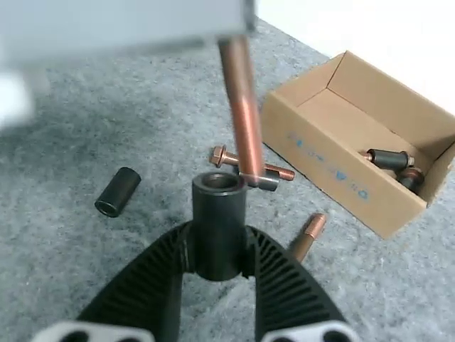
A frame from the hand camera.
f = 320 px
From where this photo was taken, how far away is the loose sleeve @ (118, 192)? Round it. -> 22 cm
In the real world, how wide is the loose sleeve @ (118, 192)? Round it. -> 2 cm
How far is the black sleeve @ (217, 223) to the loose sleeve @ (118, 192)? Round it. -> 14 cm
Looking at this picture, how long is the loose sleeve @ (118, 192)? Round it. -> 4 cm
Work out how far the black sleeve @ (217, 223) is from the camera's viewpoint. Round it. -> 11 cm
